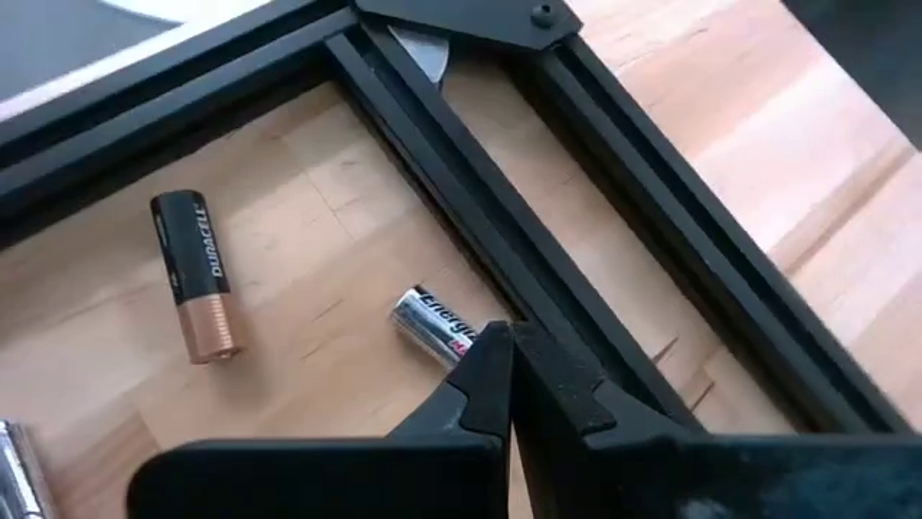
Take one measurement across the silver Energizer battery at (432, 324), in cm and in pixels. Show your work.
Actual size ≈ 1.4 cm
Opposite edges: (417, 344), (446, 308)
Size in the image = √((446 − 417)² + (344 − 308)²) = 46 px
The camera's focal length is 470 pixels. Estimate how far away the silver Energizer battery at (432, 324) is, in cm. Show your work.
Depth = focal length × actual size / size in the image = 470 × 1.4 / 46 = 14.3 cm
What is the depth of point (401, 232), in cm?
15.9
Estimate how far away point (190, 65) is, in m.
0.145
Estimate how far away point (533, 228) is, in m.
0.147
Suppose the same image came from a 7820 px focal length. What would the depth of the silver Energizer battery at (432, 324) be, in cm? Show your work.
Depth = focal length × actual size / size in the image = 7820 × 1.4 / 46 = 238.0 cm
